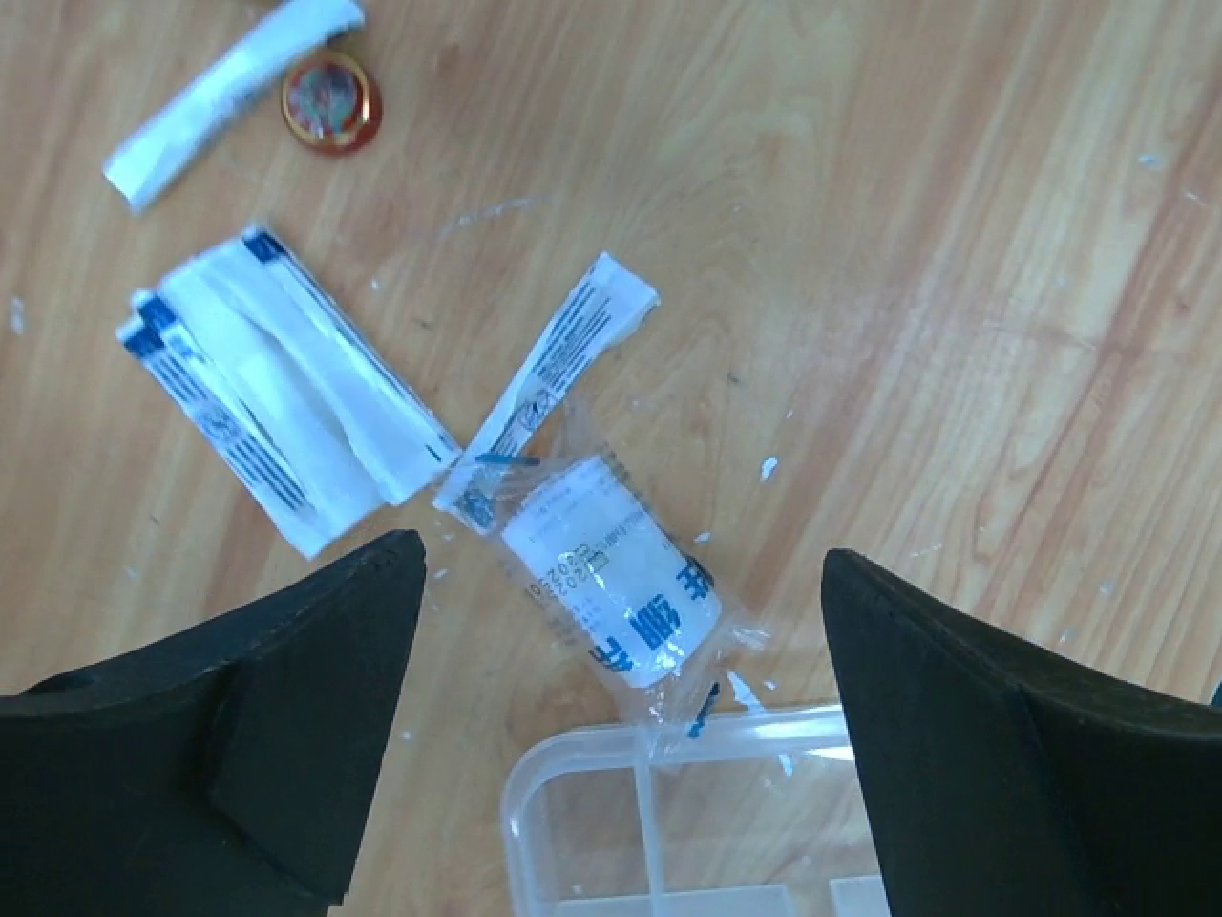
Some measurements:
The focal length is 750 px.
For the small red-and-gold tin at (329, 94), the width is 1.0in.
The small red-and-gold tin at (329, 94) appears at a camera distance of 7.7in.
